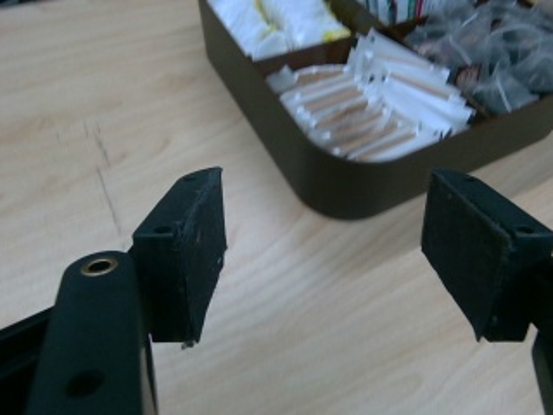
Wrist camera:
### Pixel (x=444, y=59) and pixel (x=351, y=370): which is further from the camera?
Pixel (x=444, y=59)

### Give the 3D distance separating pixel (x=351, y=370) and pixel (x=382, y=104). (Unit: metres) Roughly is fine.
0.17 m

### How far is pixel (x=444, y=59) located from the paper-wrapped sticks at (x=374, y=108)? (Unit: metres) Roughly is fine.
0.07 m

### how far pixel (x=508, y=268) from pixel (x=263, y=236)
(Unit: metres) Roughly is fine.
0.19 m

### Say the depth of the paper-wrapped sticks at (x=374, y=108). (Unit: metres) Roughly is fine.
0.24 m

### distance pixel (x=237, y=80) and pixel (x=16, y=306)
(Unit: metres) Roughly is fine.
0.21 m

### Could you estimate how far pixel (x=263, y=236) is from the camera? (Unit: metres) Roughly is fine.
0.25 m

